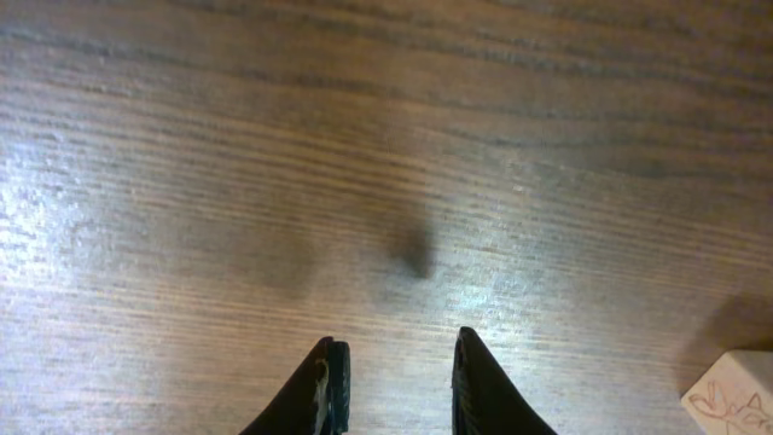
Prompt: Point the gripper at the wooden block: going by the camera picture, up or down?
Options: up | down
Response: down

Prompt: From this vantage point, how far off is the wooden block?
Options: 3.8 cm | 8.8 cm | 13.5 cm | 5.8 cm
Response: 13.5 cm

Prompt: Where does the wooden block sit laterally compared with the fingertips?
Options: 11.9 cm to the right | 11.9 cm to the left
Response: 11.9 cm to the right

